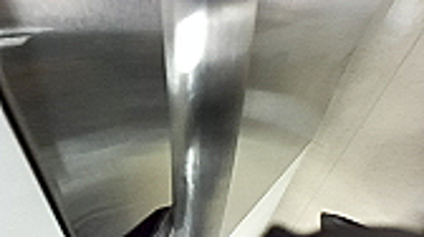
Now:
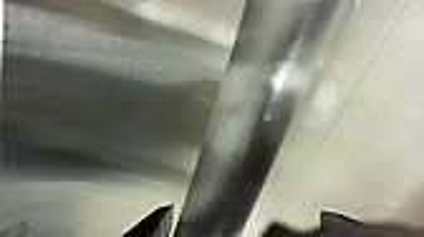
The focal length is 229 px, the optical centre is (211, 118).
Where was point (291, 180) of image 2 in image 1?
[364, 130]
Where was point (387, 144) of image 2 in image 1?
out of view
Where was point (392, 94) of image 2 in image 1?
out of view
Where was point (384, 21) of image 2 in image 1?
out of view
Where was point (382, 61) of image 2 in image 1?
out of view
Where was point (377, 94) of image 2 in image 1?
out of view
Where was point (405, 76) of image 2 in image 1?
out of view
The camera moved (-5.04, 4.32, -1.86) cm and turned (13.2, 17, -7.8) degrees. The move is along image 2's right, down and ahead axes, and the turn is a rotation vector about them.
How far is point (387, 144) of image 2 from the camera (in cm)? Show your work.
In image 1: out of view, so can't triangulate
Estimated depth ≈ 69.8 cm
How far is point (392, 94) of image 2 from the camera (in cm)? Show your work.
In image 1: out of view, so can't triangulate
Estimated depth ≈ 68.4 cm
